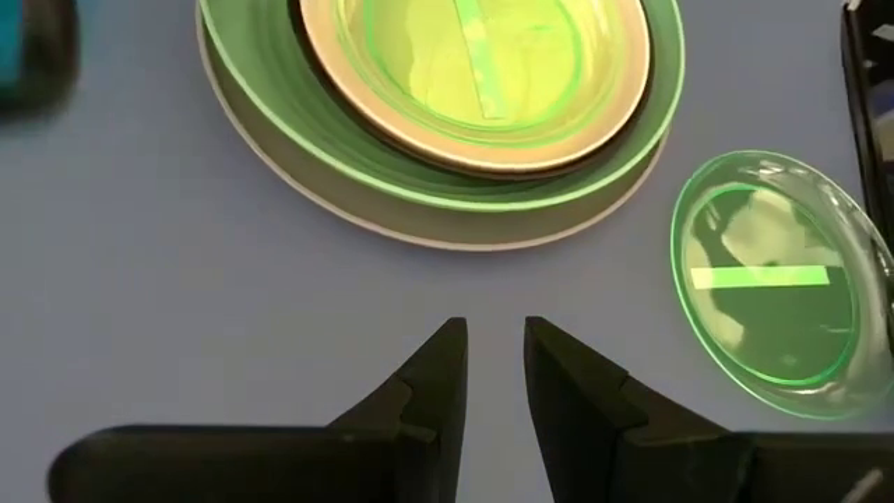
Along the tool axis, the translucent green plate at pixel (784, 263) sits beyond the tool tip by 15.2 cm.
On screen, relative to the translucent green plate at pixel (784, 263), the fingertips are lower.
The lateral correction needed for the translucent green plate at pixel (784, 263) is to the right.
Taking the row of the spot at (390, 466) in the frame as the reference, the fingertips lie above it.
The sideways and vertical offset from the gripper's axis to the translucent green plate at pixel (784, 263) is 18.6 cm right and 3.9 cm down.
